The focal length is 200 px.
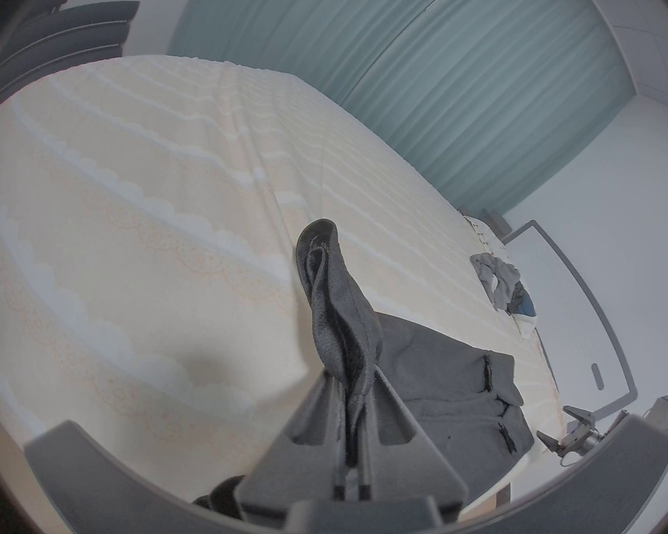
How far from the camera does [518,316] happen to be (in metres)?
0.632

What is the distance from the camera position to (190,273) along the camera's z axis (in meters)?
0.122

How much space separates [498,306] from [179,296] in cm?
75.7

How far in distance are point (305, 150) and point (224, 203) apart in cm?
22.9

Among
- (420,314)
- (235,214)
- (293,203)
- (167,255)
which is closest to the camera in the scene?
(167,255)

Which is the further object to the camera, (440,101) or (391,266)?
(440,101)

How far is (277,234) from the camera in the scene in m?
0.191

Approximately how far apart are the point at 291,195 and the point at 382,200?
241mm

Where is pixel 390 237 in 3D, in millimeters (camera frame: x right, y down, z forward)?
(94, -50, 332)

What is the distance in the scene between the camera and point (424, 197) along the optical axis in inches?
29.12

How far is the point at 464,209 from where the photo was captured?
154.0 centimetres

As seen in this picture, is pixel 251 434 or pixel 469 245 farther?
pixel 469 245

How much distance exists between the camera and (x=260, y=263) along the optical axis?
16.5 cm

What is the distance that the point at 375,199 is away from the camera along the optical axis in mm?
392

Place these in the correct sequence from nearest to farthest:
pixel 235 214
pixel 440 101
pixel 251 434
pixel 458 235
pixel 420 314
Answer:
pixel 251 434 < pixel 235 214 < pixel 420 314 < pixel 458 235 < pixel 440 101

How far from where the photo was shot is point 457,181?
1.384 meters

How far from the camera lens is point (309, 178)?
284mm

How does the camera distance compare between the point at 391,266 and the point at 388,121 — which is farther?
the point at 388,121

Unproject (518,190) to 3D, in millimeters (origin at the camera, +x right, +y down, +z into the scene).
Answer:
(1602, -672, 1286)

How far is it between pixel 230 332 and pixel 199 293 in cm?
3.3

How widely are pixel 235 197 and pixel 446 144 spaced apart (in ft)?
5.260

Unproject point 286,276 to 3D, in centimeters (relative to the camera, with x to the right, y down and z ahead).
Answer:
(-4.1, 0.8, 17.3)

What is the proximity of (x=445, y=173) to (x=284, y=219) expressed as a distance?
162.6 cm
